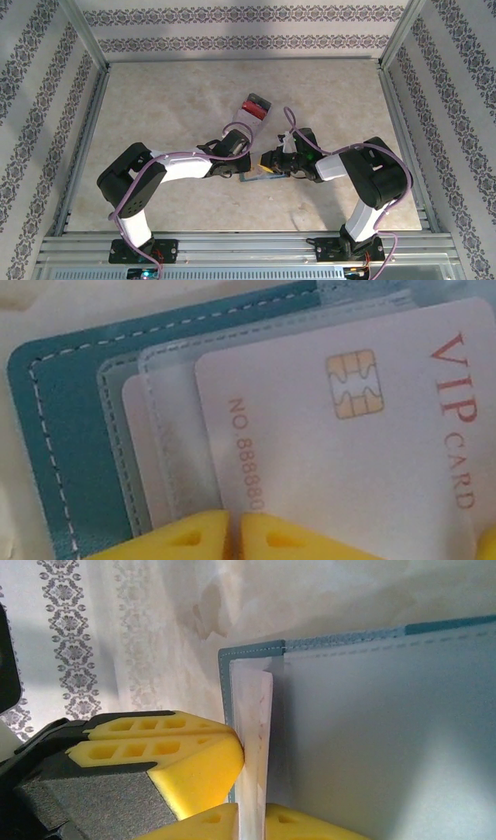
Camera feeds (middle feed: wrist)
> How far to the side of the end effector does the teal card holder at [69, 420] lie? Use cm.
3 to the left
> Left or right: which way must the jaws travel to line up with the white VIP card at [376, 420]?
right
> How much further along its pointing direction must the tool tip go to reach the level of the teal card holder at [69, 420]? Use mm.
6
